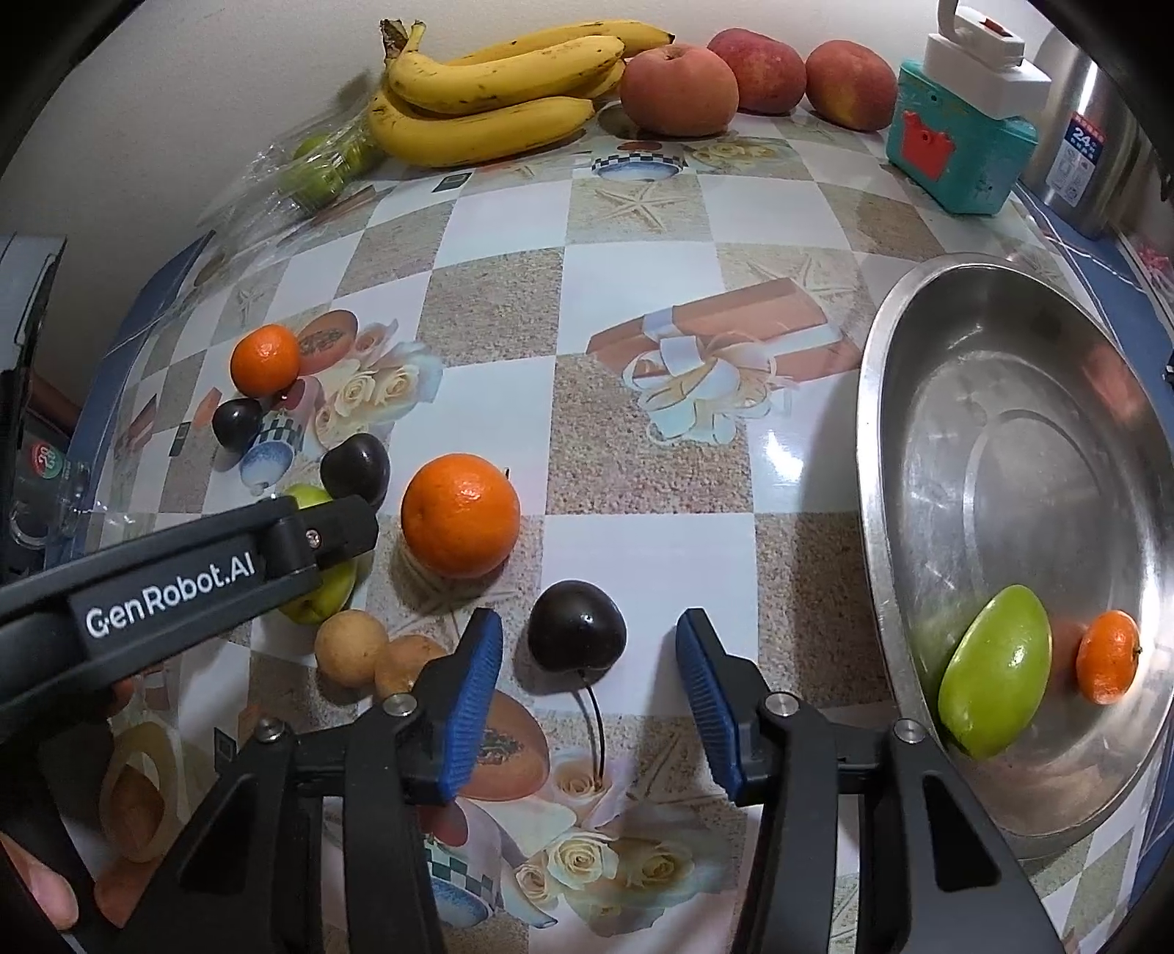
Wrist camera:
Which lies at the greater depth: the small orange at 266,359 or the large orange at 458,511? The small orange
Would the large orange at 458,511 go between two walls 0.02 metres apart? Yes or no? No
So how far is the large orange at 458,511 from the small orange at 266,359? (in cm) 15 centimetres
